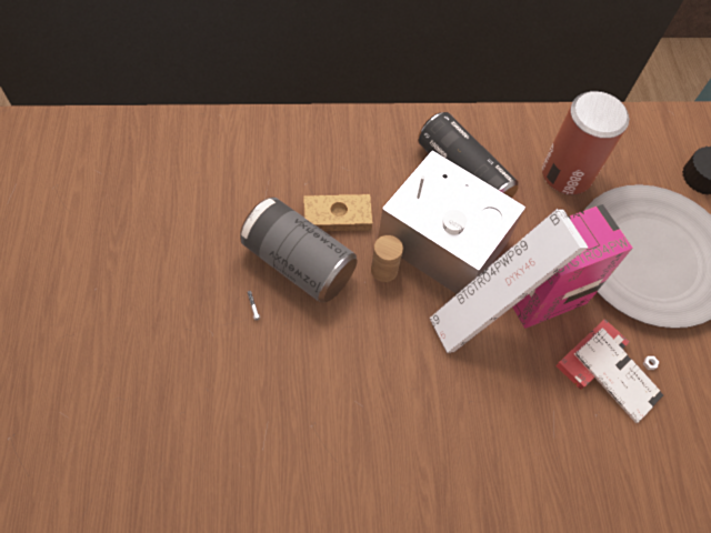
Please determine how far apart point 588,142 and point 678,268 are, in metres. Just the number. 0.19
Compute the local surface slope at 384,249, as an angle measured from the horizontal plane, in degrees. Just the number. 0
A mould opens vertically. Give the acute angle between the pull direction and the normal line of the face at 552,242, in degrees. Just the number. 57
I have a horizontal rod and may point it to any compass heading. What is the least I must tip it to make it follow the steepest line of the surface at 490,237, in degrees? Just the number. 0
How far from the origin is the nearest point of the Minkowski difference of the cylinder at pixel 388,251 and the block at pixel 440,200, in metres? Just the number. 0.01
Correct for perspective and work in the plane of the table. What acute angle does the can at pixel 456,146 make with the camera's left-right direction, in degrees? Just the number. 53
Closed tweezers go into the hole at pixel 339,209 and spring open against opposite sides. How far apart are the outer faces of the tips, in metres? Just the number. 0.02
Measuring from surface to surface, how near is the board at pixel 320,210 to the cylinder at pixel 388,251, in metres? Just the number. 0.04
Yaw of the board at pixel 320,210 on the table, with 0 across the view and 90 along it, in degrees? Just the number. 4
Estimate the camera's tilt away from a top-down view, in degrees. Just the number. 28
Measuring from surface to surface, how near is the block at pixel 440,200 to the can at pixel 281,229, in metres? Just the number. 0.05
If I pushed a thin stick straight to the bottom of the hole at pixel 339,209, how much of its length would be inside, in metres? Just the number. 0.01
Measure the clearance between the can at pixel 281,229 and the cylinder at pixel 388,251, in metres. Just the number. 0.02
